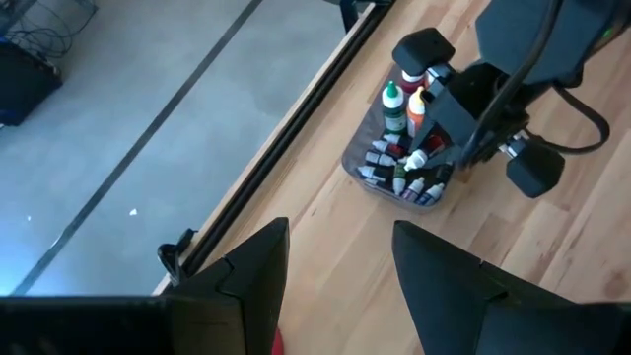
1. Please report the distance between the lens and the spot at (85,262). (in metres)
Somewhere near 1.691 metres.
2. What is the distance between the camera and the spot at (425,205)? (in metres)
Depth: 0.445 metres.
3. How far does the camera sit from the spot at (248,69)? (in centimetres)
I'd say 180.7 centimetres.
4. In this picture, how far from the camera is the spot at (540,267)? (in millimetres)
About 400 millimetres.
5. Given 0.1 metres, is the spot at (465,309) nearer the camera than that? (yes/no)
yes
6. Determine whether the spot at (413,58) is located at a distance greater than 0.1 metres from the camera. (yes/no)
yes
